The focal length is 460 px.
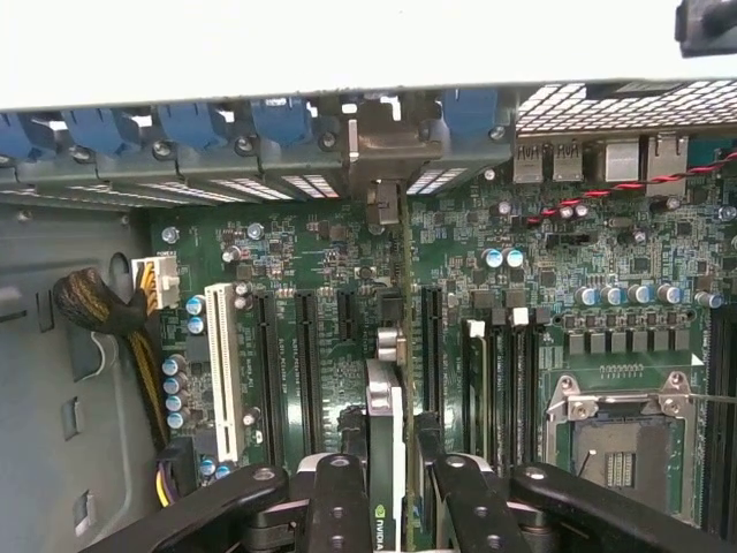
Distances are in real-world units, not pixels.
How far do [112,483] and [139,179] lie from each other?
145 millimetres

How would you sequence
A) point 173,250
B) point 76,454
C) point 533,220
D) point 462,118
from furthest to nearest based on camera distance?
point 173,250, point 533,220, point 76,454, point 462,118

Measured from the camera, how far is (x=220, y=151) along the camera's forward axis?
0.108 meters

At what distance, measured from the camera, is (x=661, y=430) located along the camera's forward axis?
0.740 ft

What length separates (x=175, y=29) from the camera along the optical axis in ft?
0.218

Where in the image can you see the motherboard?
(553,265)

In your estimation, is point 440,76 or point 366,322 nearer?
point 440,76

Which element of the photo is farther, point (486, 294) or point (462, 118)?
point (486, 294)

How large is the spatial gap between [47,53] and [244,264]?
0.155m

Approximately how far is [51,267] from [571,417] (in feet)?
0.767

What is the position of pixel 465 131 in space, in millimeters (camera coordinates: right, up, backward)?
(23, 35, -105)

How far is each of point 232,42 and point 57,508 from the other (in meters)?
0.173

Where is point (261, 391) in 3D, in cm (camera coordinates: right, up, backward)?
(-5.2, -5.4, -22.4)

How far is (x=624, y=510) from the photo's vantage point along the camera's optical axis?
0.084 metres

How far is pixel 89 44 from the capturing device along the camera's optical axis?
6.7 cm

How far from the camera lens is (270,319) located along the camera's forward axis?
0.218 metres

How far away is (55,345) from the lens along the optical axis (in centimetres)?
16.1

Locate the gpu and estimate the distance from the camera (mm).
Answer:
[386, 442], 135 mm

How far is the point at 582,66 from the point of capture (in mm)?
68
